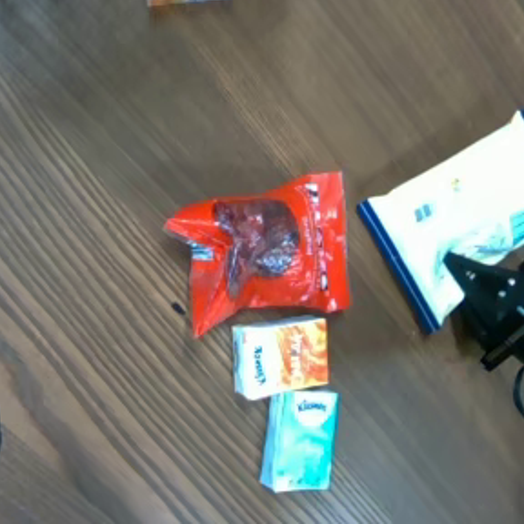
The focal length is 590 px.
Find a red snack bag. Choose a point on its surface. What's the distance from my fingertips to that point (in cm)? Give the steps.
Where the fingertips would meet: at (285, 407), depth ≈ 9.5 cm
Red snack bag: at (268, 239), depth ≈ 42.6 cm
Forward = object depth - fingertip depth = 42.6 - 9.5 = 33.1 cm
Right of the fingertips ≈ -1.6 cm
Down from the fingertips ≈ -0.4 cm
Total distance = √(forward² + right² + down²) = √(33.1² + (-1.6)² + (-0.4)²) = 33.1 cm
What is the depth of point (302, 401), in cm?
45.0
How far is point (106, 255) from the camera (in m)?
0.413
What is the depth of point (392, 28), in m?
0.572
